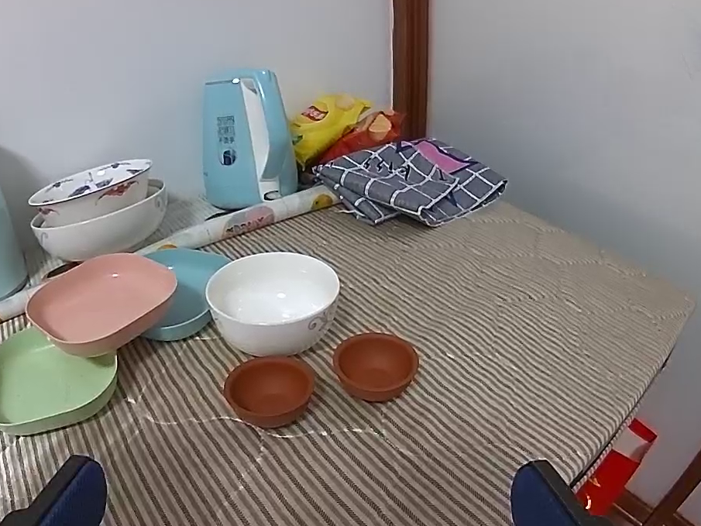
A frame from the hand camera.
[request] Verify: width of the small brown bowl at x=267, y=392 > 10 cm?
[reply] no
[request] Which is farther out, the pink plate or the small brown bowl at x=267, y=392?
[reply] pink plate
[request] The blue kettle at x=250, y=158 from the small brown bowl at x=267, y=392, distance? (in cm)
[reply] 39.2
[request] For this image, determine the depth of the blue kettle at x=250, y=158. (in cm)
[reply] 64.4
